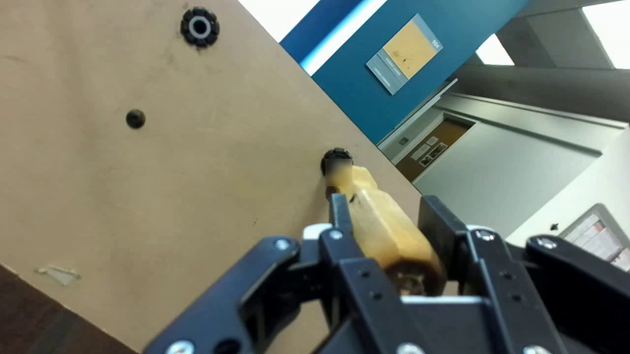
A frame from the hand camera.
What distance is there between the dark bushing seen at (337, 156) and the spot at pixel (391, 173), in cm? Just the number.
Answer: 5.2
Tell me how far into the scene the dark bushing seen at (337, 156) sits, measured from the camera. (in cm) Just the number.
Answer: 29.4
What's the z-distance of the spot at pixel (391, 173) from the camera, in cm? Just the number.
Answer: 31.0
